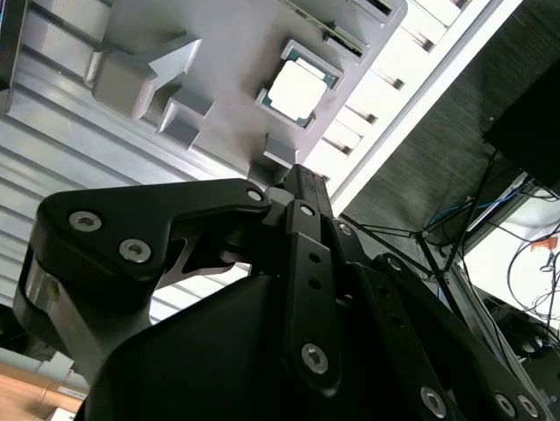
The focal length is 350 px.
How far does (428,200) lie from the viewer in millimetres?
1363

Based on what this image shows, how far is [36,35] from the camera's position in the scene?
31.4cm

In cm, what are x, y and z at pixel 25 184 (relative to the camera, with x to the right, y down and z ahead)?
(-29.3, -2.9, 39.8)

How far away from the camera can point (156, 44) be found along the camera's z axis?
1.018 feet

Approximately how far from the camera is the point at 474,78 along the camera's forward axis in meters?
1.104

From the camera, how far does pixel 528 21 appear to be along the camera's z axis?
1014mm

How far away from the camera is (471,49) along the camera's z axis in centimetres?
31.0

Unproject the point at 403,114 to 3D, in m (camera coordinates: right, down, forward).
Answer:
(0.122, -0.094, 0.344)

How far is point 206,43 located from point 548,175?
3.187ft

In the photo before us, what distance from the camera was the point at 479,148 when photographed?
4.048ft

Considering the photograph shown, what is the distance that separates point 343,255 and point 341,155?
0.273 meters

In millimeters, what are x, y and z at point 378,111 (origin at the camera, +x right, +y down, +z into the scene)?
(96, -97, 342)

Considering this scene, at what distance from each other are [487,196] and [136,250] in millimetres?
1439

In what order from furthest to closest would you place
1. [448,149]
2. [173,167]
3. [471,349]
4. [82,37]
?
1. [448,149]
2. [173,167]
3. [82,37]
4. [471,349]

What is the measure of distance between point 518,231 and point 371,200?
1.748 ft

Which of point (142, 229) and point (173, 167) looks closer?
point (142, 229)

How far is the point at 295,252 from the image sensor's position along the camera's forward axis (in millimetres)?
91

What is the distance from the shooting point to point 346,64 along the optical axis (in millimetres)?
313

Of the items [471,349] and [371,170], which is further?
[371,170]

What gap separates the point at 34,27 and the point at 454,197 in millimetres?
1376

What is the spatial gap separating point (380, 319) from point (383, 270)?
3.6cm

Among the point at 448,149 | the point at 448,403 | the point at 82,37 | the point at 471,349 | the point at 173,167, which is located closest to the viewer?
the point at 448,403

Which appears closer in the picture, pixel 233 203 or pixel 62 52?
pixel 233 203
